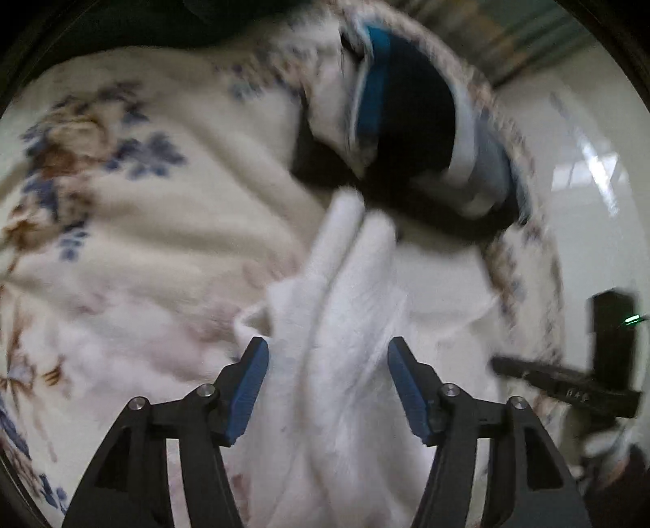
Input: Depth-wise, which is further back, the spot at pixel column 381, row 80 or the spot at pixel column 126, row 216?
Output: the spot at pixel column 381, row 80
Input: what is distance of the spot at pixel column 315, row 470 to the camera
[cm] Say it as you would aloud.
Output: eleven centimetres
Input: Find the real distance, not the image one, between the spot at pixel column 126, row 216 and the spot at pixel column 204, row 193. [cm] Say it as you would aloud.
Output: six centimetres
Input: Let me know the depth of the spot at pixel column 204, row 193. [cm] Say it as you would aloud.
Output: sixteen centimetres
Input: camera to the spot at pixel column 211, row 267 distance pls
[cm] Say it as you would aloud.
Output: fifteen centimetres
